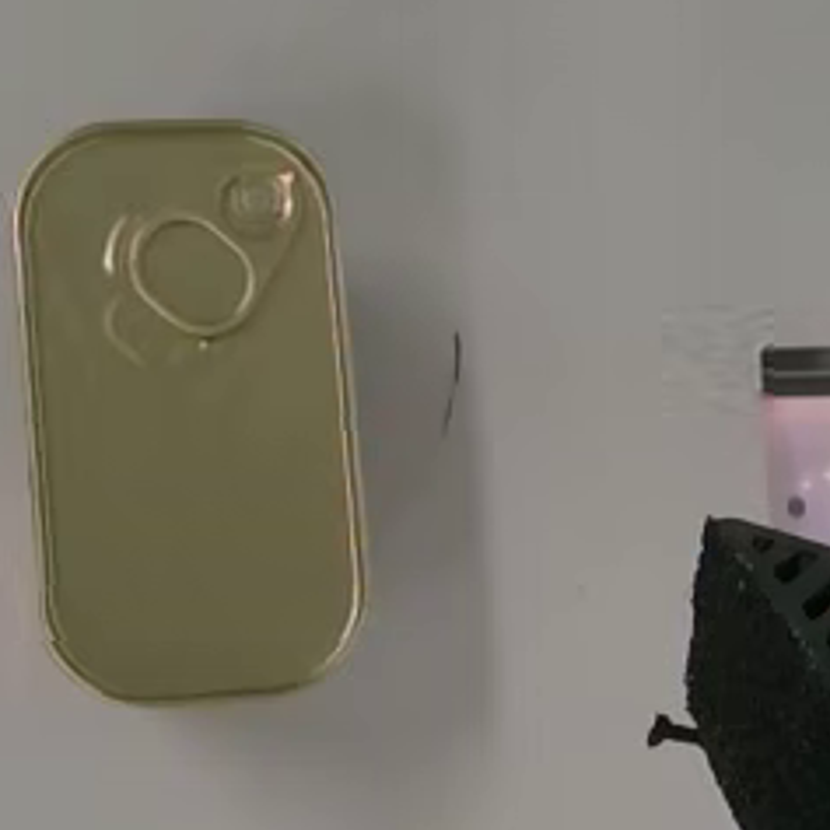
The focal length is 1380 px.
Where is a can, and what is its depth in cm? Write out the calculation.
Pixel: (197, 495)
Edge pixels: (168, 123), (213, 696)
Apparent span = √((213 - 168)² + (696 - 123)²) = 575 px
Real span ≈ 10.2 cm
Distance from the camera = focal length × real span / apparent span = 1380 × 10.2 / 575 = 24.5 cm
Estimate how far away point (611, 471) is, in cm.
30.6
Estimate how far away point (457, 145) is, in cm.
30.4
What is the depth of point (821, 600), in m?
0.11
